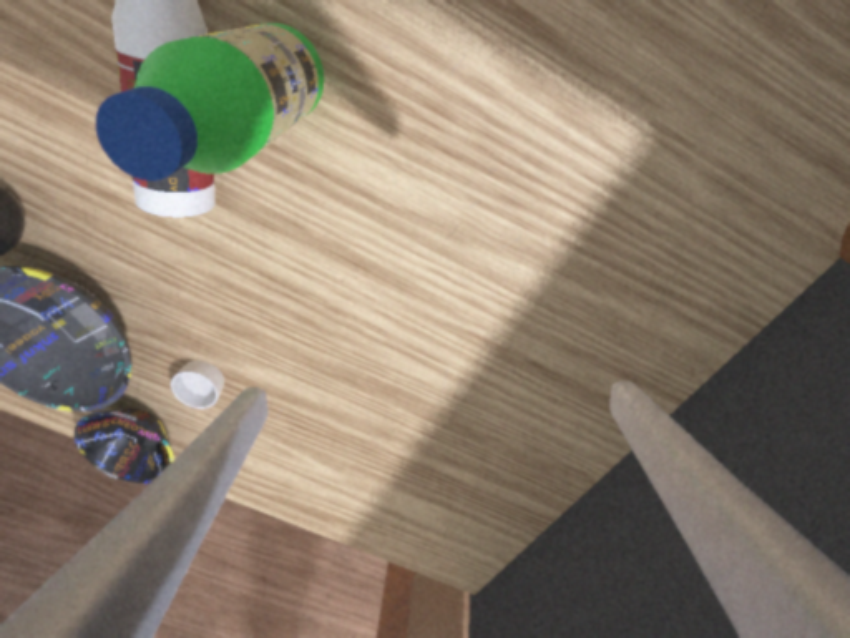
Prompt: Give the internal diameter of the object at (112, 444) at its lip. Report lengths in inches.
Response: 3.1

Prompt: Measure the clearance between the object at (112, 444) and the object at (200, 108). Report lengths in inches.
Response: 10.7

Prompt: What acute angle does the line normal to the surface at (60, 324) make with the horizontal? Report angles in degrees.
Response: 90

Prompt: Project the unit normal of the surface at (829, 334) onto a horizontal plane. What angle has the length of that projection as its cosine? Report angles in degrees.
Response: 0

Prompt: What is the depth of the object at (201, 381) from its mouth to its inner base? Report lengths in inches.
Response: 0.5

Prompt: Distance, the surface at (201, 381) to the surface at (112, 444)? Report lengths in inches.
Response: 4.8

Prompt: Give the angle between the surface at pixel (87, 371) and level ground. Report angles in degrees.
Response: 38

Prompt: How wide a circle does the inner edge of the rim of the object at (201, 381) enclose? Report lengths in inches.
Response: 1.4

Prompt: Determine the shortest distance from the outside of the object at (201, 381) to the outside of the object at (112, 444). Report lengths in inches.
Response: 1.3

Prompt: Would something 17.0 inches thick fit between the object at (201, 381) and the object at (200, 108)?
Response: no

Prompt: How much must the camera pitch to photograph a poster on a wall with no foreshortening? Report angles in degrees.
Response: 58

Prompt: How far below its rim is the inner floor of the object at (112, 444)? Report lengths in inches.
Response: 1.0

